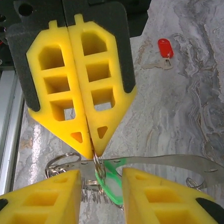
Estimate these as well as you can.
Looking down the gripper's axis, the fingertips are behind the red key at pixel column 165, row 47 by 11.5 inches.
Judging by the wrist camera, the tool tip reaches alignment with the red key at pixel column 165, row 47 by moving up.
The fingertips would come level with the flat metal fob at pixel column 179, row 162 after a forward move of 5.0 inches.
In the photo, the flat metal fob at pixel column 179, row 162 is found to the right of the gripper.
